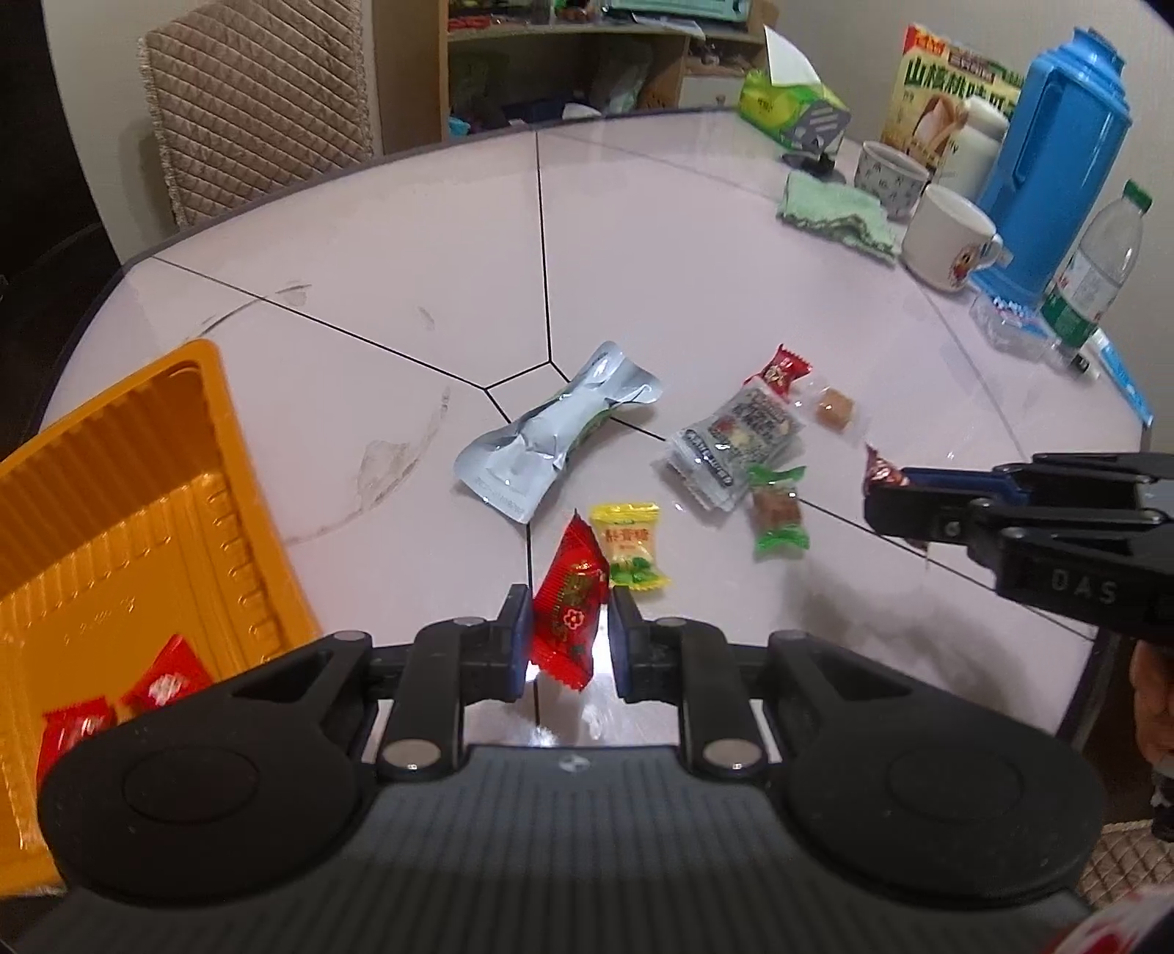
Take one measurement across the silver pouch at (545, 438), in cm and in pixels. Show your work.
Actual size ~ 10.9 cm
Edge pixels: (481, 500), (629, 358)
Size in pixels = sqrt((629 - 481)**2 + (500 - 358)**2) = 205 px
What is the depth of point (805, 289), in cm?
40.4
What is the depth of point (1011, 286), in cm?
43.7
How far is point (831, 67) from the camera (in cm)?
96.5
